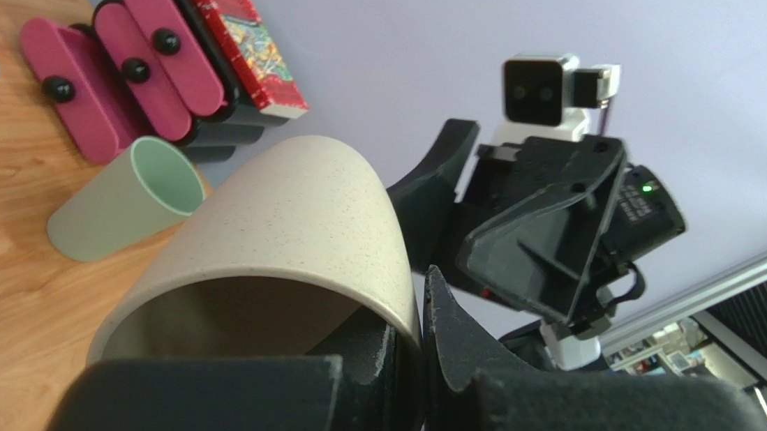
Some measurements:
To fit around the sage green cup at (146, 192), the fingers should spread 70 millimeters.
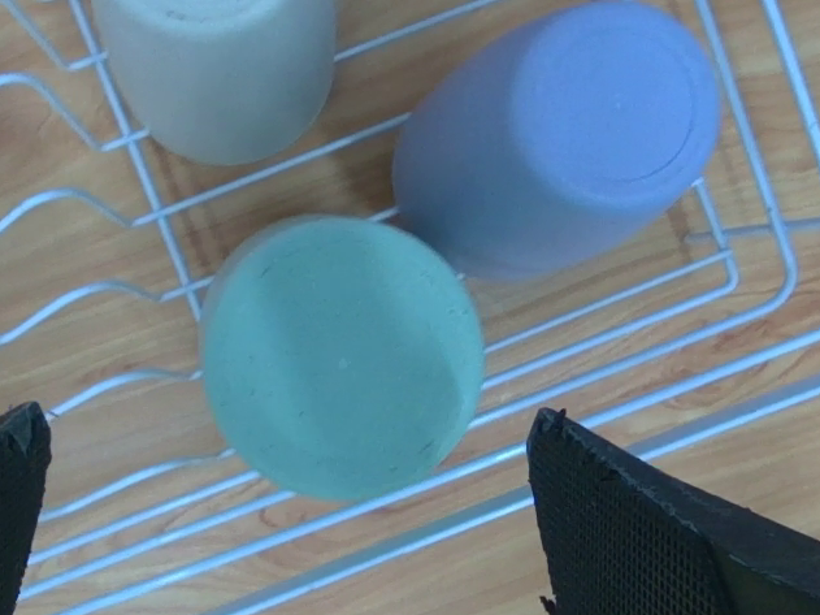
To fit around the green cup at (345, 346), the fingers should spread 59 millimeters.
